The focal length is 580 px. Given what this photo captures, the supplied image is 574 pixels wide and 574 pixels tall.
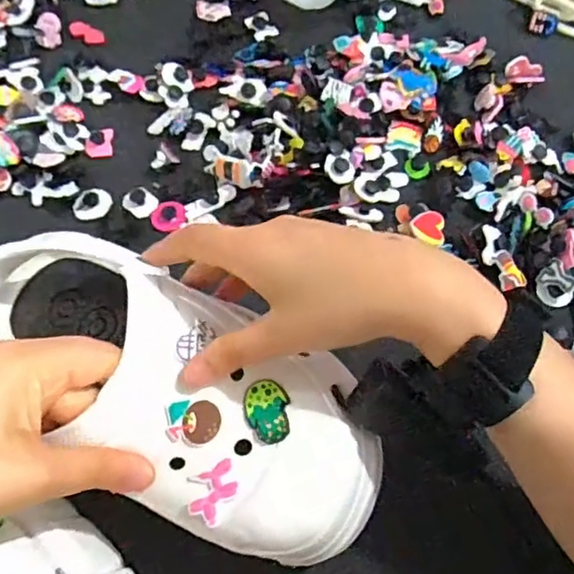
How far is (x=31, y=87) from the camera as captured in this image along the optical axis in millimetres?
517

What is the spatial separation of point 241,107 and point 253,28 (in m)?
0.100

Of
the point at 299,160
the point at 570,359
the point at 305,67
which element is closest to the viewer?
the point at 570,359

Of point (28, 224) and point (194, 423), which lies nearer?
point (194, 423)

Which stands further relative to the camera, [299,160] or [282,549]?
[299,160]

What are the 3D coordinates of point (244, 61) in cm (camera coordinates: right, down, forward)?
(-3.0, -18.7, 50.3)

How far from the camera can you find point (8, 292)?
37.0cm

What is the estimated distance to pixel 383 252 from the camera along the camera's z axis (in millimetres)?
246

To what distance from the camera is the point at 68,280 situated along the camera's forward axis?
371 millimetres

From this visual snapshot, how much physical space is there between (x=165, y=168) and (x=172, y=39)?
142 mm

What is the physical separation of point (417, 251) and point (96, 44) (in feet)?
1.358

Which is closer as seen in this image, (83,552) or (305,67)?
(83,552)

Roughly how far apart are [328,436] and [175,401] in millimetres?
76

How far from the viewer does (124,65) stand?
0.527 meters

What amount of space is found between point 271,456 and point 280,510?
0.083ft

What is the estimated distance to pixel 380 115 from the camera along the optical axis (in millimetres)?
451

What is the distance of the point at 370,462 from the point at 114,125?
1.158 ft

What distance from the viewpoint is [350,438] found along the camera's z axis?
0.917 feet

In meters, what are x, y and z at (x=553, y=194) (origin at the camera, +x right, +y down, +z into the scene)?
(0.195, -0.067, 0.399)

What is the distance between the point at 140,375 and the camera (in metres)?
0.288

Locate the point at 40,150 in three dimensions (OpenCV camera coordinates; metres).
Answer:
(-0.182, -0.103, 0.486)

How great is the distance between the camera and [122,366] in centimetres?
28.6

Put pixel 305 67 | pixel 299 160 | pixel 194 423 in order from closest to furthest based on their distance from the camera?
pixel 194 423, pixel 299 160, pixel 305 67
